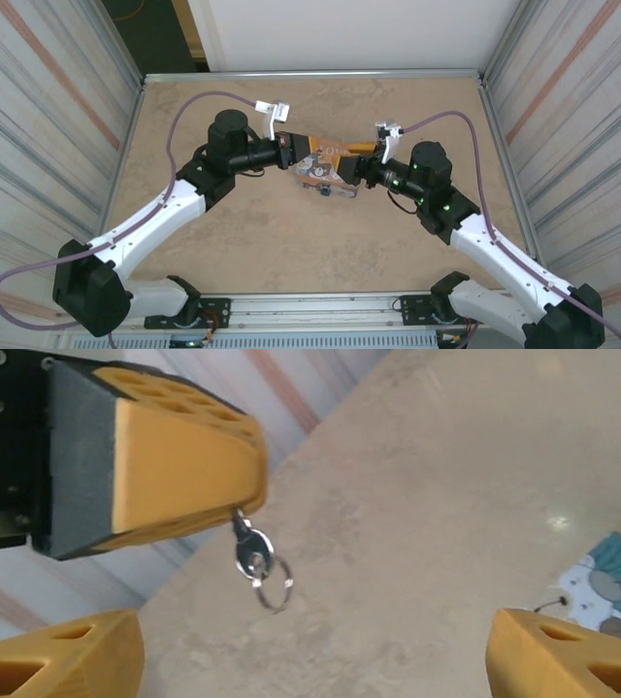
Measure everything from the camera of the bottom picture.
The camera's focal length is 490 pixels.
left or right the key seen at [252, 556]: left
